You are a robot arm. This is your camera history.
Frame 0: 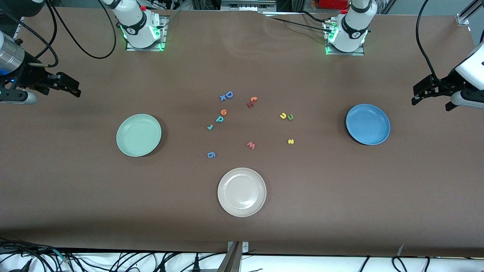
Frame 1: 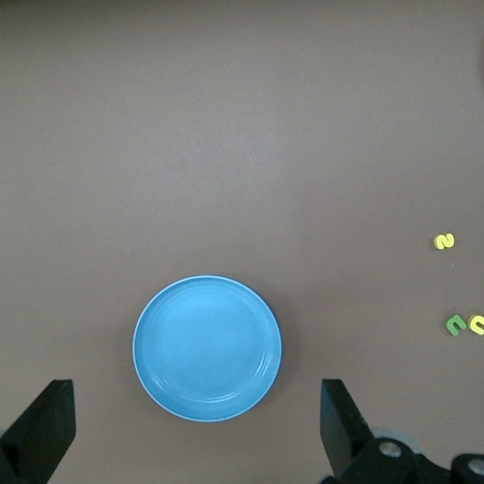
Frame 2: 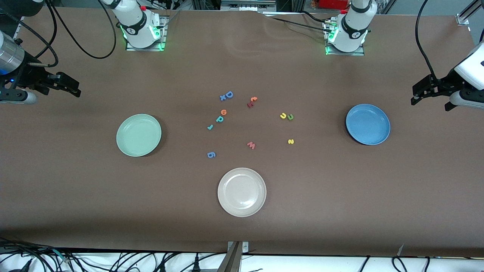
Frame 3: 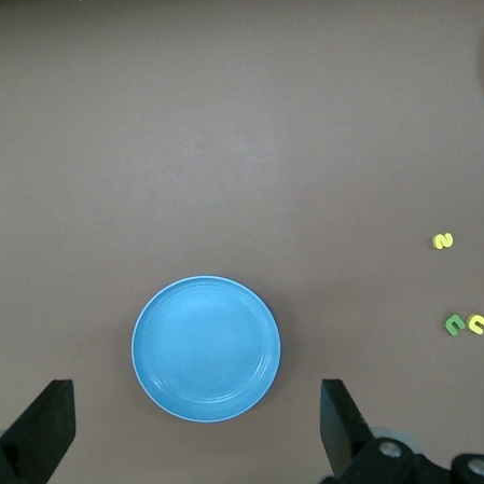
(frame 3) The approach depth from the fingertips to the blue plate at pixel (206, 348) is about 39.7 cm.
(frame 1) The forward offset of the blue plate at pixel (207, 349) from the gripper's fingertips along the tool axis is 39.7 cm.
